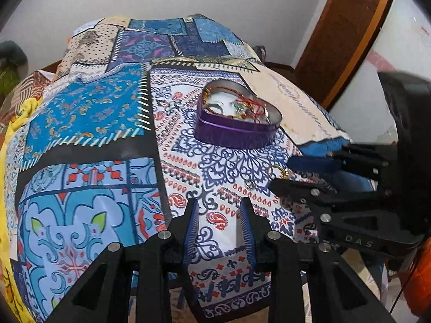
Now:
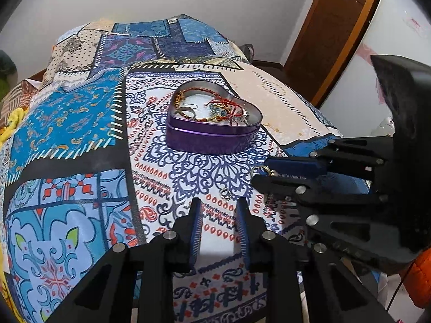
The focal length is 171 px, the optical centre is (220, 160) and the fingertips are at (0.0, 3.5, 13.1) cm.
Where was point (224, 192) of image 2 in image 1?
[249, 183]
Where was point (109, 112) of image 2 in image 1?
[135, 104]
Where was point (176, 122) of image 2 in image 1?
[207, 116]
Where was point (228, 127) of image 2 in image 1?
[252, 124]
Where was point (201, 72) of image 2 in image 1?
[222, 72]
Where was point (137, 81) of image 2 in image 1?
[161, 77]
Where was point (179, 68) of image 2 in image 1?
[201, 67]
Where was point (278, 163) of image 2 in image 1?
[295, 161]
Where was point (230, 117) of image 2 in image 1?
[253, 115]
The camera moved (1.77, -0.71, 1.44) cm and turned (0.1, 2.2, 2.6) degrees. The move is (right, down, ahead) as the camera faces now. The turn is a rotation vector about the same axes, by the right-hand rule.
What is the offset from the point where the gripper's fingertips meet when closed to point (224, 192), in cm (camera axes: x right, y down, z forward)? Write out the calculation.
Same point in image 1: (249, 183)
Lens distortion: small
With the camera's turn undone = (249, 183) rotated by (-0.1, -2.2, -2.6) degrees = (243, 182)
Shift in x = 243 − 224 = 19 px
Pixels from centre = 243 − 220 = 23 px
Depth = (focal length × move right − pixels from centre × move ahead) / shift = (171 × 1.77 − 23 × 1.44) / 19 = (302.67 − 33.12) / 19 = 269.55 / 19 = 14.2 cm
Right of the camera ≈ 0.4 cm
Down from the camera ≈ 2.8 cm
Offset = (right, down, depth) − fingertips = (0.4, 2.8, 14.2) − (0.0, 3.5, 13.1) = (0.4, -0.7, 1.1) cm
Between the fingers? maybe
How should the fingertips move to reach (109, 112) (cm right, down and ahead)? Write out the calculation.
Same point in image 1: (135, 104)
Lens distortion: too large to triangulate
Estimated depth ≈ 17.1 cm
Right of the camera ≈ -13.6 cm
Down from the camera ≈ -5.9 cm
Offset = (right, down, depth) − fingertips = (-13.6, -5.9, 17.1) − (0.0, 3.5, 13.1) = (-13.6, -9.4, 4.0) cm
Between the fingers? no
